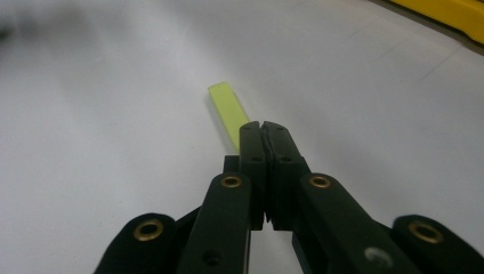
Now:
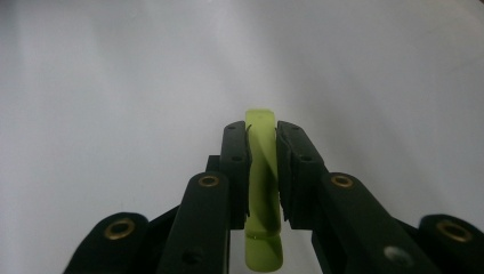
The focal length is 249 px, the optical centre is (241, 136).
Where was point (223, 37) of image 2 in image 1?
[183, 64]
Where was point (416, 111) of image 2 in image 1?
[363, 91]
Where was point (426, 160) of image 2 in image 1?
[383, 128]
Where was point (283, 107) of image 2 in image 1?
[248, 110]
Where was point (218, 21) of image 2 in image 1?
[177, 52]
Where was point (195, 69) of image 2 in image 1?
[162, 93]
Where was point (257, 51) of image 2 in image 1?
[216, 70]
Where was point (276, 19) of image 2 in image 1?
[228, 43]
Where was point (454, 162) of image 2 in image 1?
[407, 125]
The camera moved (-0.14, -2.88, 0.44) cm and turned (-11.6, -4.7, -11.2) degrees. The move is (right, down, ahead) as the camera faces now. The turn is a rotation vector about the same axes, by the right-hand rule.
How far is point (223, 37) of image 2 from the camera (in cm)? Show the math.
In image 1: (183, 64)
Lens distortion: small
Without the rotation = (183, 64) rotated by (11.6, 4.7, 11.2) degrees = (221, -2)
Parallax in y = -2 - 37 = -39 px
Pixels from centre = -2 - 136 = -138 px
Depth = (focal length × move down - pixels from centre × move ahead) / parallax = (249 × (-2.88) - (-138) × 0.44) / (-39) = (-717.12 - (-60.72)) / (-39) = -656.4 / (-39) = 16.8 cm
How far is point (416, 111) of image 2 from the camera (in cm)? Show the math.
In image 1: (363, 91)
Lens distortion: small
Without the rotation = (363, 91) rotated by (11.6, 4.7, 11.2) degrees = (409, 63)
Parallax in y = 63 - 111 = -48 px
Pixels from centre = 63 - 136 = -73 px
Depth = (focal length × move down - pixels from centre × move ahead) / parallax = (249 × (-2.88) - (-73) × 0.44) / (-48) = (-717.12 - (-32.12)) / (-48) = -685 / (-48) = 14.3 cm
